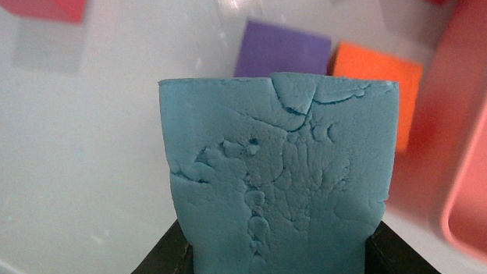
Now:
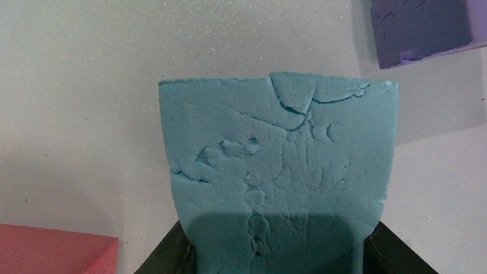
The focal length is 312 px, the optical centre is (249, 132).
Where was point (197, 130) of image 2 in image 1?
moved
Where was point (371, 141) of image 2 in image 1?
moved
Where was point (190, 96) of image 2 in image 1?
moved
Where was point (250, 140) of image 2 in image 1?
moved
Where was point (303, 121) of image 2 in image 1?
moved
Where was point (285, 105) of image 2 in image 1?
moved
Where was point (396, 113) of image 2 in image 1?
moved
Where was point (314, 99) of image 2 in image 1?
moved
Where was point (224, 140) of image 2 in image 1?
moved
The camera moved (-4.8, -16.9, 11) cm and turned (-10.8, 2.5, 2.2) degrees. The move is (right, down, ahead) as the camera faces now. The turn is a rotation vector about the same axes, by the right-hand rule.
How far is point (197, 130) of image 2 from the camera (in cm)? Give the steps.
Match in image 1: it moved, so can't triangulate
Depth ≈ 7.2 cm
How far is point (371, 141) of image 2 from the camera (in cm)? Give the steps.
Match in image 1: it moved, so can't triangulate
Depth ≈ 7.2 cm
